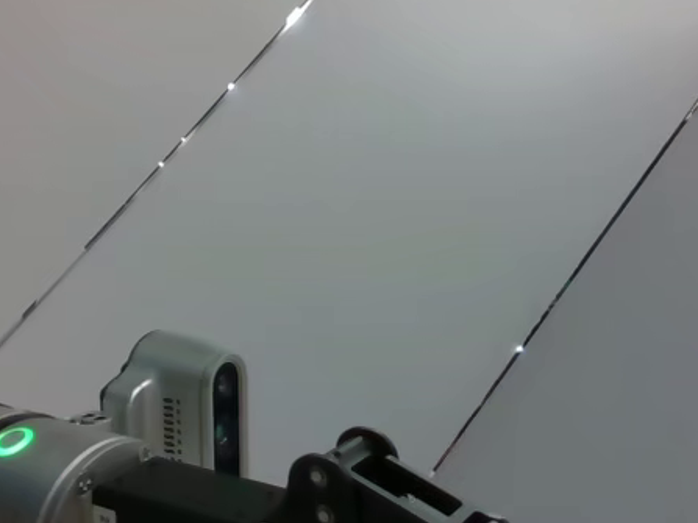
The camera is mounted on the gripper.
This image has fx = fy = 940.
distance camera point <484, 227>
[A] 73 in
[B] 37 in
B
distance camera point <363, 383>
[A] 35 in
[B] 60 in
A
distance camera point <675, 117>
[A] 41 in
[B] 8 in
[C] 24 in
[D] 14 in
A
